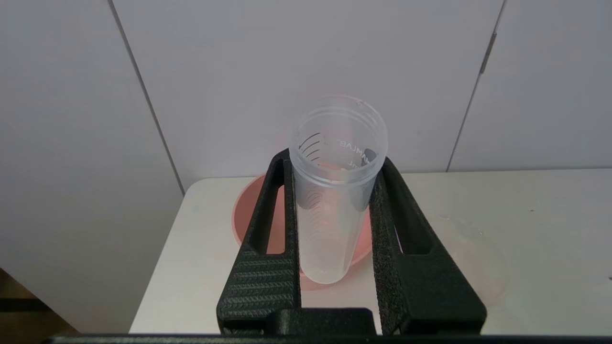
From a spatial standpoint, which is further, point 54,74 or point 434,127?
point 434,127

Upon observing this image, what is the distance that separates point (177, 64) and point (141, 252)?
0.397 meters

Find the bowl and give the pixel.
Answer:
(249, 215)

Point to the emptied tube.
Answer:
[334,190]

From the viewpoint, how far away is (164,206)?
49.7cm

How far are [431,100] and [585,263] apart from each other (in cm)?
24.6

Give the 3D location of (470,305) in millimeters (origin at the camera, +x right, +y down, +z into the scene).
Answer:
(35, 28, 64)

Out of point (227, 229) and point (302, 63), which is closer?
point (302, 63)

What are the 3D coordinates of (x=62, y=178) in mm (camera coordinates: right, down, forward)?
(-349, 13, 444)

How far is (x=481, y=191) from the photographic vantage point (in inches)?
16.57

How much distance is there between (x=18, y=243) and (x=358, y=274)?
599mm

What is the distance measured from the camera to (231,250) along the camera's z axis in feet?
1.220

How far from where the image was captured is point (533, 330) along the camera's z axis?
0.938 ft

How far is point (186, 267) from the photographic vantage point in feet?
1.164

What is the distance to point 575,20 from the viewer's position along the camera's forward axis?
324mm

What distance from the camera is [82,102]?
0.364 m

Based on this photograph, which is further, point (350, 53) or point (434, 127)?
point (434, 127)

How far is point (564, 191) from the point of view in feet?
1.362

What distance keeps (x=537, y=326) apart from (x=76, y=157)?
1.878 ft
